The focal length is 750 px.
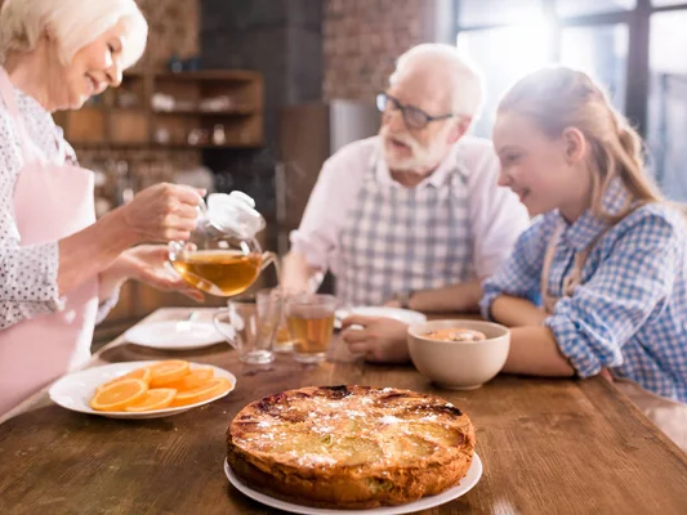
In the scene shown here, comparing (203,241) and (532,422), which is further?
(203,241)

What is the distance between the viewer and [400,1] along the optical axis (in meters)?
5.73

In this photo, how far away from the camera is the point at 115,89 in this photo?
611 cm

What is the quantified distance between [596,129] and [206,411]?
100 centimetres

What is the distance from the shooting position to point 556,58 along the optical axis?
213 inches

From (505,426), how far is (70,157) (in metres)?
1.18

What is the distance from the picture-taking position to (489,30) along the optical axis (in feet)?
18.5

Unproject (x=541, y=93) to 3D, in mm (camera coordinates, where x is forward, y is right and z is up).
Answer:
(1611, 425, 352)

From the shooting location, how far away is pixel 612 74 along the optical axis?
211 inches

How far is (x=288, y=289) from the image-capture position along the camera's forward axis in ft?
6.82

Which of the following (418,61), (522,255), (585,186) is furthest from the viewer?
(418,61)

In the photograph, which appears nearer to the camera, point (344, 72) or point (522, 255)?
point (522, 255)

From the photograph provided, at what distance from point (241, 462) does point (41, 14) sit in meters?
1.05

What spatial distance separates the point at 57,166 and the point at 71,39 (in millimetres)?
258

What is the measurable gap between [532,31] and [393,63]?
105 centimetres

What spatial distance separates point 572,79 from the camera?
63.7 inches

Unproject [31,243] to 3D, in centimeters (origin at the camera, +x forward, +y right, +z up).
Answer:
(146, -62, 3)

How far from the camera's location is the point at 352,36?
5.99 m

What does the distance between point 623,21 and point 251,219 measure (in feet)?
15.3

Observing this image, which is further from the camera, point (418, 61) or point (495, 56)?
point (495, 56)

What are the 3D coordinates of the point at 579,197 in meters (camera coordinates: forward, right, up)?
(1.62, 0.51, 0.13)

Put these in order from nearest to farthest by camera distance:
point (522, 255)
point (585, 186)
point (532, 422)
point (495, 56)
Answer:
1. point (532, 422)
2. point (585, 186)
3. point (522, 255)
4. point (495, 56)

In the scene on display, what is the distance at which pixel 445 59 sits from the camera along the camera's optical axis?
7.34 feet
